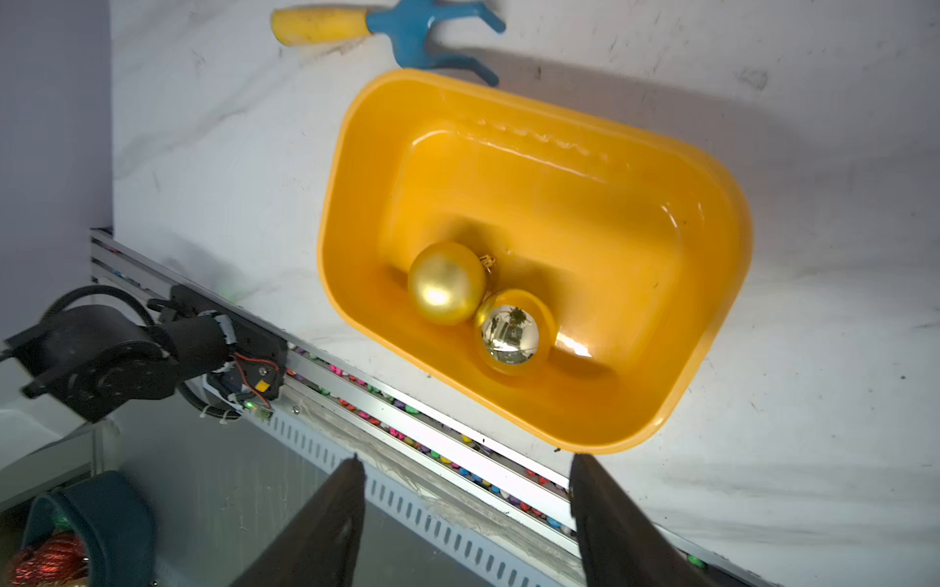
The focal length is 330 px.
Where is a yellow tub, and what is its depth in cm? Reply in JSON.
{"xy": [713, 167], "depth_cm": 15.6}
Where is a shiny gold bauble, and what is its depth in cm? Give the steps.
Position in the image: (510, 332)
Edges: (494, 369), (532, 294)
Span in the image = sqrt((532 - 494)^2 + (369 - 294)^2) = 84 px
Real span ≈ 5.7 cm
Distance = focal length * real span / span in the image = 330 * 5.7 / 84 = 22.4 cm
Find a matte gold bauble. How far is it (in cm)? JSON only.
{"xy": [445, 282], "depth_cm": 23.9}
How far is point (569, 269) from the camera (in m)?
0.246
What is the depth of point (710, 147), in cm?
20.5
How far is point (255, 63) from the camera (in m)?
0.340
